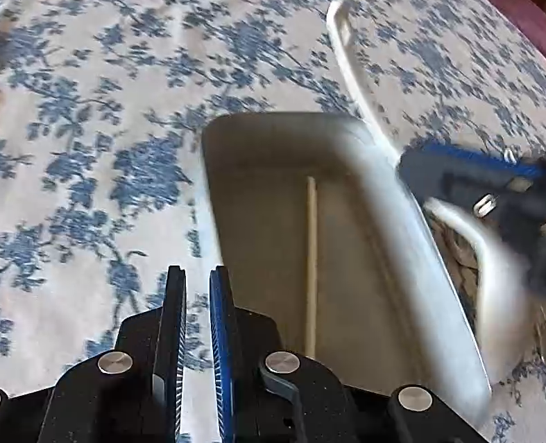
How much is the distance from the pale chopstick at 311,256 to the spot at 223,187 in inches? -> 2.9 inches.
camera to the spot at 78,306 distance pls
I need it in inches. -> 8.5 inches.
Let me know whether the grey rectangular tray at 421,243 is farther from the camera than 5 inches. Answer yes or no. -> Yes.
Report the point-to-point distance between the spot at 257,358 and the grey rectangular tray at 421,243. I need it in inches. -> 6.9 inches.
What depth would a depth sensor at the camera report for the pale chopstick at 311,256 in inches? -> 10.5 inches.
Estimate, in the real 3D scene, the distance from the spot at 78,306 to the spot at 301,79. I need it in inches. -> 10.8 inches.
